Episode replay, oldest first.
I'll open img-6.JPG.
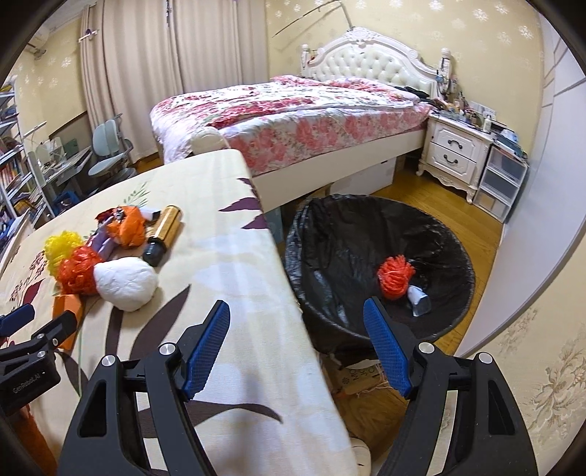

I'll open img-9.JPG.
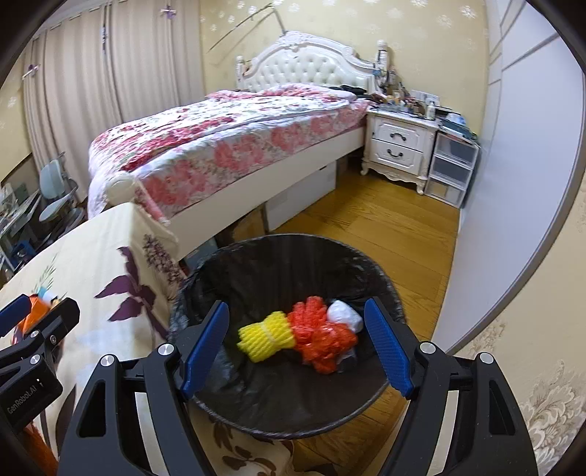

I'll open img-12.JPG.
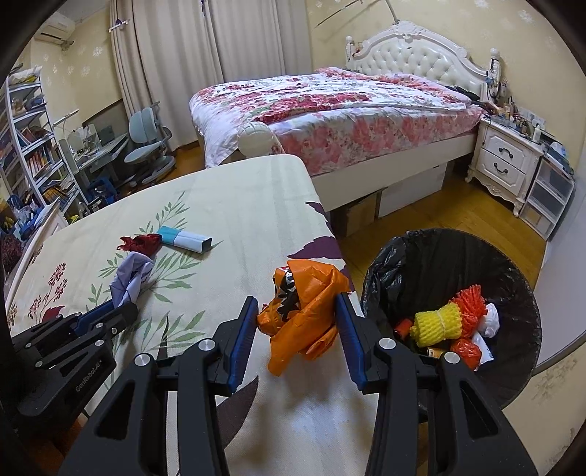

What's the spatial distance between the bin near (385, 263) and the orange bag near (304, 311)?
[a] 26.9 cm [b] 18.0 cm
[b]
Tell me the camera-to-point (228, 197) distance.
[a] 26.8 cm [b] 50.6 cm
[a]
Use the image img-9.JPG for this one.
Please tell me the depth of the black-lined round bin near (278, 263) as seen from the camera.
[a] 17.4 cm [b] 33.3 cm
[b]
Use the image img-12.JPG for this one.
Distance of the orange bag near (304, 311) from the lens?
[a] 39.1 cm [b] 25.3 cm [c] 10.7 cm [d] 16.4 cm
[c]
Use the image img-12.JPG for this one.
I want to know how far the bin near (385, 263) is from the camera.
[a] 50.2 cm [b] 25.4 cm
[b]
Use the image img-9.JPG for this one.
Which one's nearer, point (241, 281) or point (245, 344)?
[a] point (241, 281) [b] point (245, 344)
[b]
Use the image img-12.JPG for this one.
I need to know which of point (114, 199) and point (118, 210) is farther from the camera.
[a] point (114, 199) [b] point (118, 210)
[a]
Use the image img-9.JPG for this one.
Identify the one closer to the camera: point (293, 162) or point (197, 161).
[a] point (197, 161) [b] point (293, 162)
[a]
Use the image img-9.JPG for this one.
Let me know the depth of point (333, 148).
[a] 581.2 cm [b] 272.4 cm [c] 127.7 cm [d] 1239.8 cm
[c]
